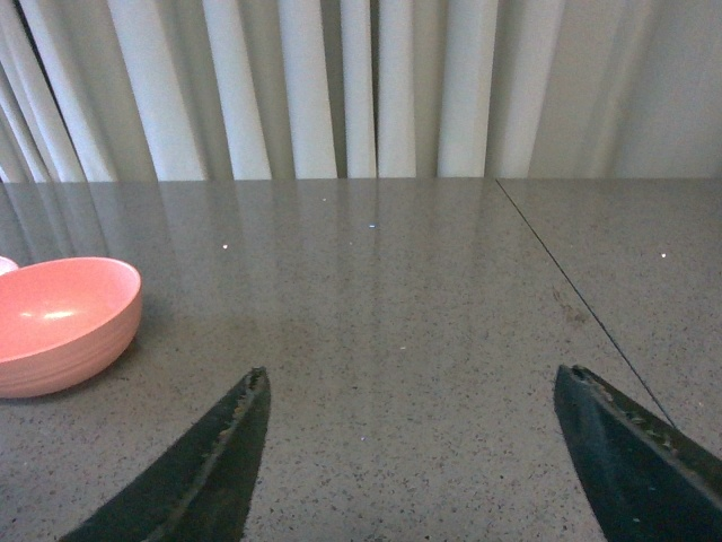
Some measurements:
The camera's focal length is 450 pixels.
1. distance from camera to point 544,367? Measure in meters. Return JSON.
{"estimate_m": 0.337}
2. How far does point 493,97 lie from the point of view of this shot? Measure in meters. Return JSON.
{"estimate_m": 0.692}
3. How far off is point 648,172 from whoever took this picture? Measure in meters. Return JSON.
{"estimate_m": 0.734}
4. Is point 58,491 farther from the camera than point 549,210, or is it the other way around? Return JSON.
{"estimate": "point 549,210"}
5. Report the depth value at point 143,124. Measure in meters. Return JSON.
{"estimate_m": 0.685}
